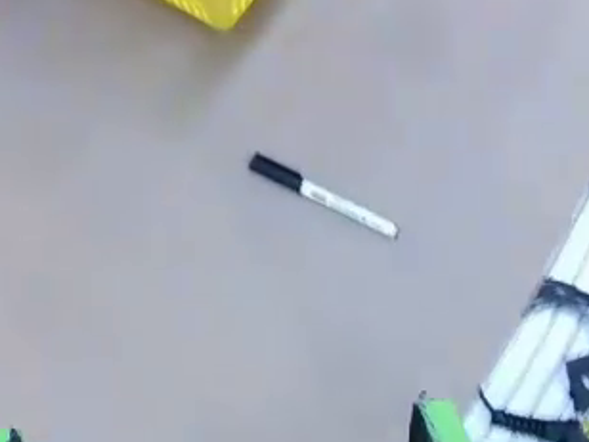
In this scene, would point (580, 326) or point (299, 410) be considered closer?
point (299, 410)

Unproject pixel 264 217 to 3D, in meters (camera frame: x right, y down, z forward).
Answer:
(-0.025, -0.003, 0.590)

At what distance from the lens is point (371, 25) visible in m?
0.63

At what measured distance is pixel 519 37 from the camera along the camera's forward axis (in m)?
0.62

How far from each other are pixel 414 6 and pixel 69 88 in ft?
1.10

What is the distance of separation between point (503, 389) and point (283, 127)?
36.2cm

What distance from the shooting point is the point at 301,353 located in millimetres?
567

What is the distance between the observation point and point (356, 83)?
615 mm

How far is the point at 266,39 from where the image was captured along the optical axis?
62.3 cm

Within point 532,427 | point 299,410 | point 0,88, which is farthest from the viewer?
point 532,427

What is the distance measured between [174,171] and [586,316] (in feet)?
1.55

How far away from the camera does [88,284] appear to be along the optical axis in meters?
0.58

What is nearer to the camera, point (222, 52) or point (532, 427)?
point (222, 52)

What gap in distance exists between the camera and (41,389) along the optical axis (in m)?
0.56

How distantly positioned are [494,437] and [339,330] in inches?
9.98

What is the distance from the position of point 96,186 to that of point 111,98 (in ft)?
0.28

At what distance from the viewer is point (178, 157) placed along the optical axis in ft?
1.97

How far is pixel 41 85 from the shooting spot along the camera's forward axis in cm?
61.5

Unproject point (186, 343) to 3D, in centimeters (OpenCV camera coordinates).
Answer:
(-8.9, 10.3, 56.8)

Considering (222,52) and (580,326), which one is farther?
(580,326)

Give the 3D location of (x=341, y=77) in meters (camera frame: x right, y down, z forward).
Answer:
(0.044, -0.129, 0.616)

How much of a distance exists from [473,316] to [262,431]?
201 millimetres

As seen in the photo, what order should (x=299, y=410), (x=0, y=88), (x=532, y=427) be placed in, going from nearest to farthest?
(x=299, y=410)
(x=0, y=88)
(x=532, y=427)
